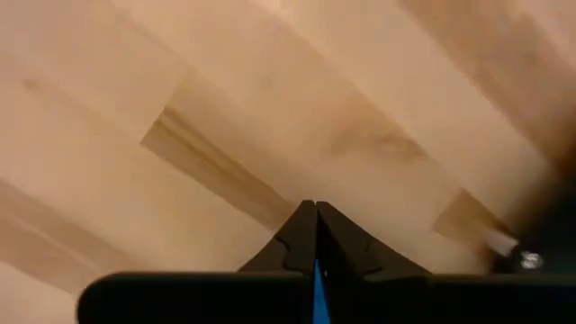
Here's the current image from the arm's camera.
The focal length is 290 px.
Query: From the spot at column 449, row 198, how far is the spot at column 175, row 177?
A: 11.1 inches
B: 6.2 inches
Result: B
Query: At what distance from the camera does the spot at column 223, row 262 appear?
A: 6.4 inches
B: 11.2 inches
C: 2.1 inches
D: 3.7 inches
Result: A
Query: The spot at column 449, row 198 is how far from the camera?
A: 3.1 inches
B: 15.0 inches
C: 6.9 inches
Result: C
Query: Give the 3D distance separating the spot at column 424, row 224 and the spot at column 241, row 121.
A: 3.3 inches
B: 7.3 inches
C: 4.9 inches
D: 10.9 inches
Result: C
